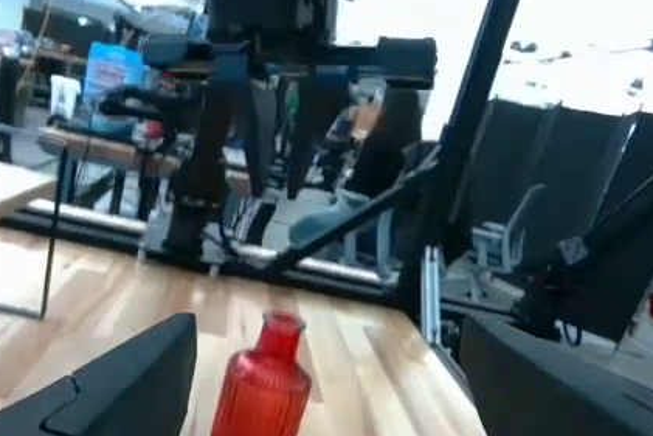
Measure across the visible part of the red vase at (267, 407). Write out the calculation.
Physical span ≈ 5.7 cm
Edge pixels: (220, 396), (301, 416)
Apparent span = √((301 - 220)² + (416 - 396)²) = 83 px
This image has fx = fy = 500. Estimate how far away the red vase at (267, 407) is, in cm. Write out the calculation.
Depth = focal length × physical span / apparent span = 500 × 5.7 / 83 = 34.3 cm
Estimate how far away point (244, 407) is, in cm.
33.0
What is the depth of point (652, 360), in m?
3.465
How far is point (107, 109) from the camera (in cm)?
173.9
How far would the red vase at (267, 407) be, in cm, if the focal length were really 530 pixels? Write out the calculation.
Depth = focal length × physical span / apparent span = 530 × 5.7 / 83 = 36.4 cm
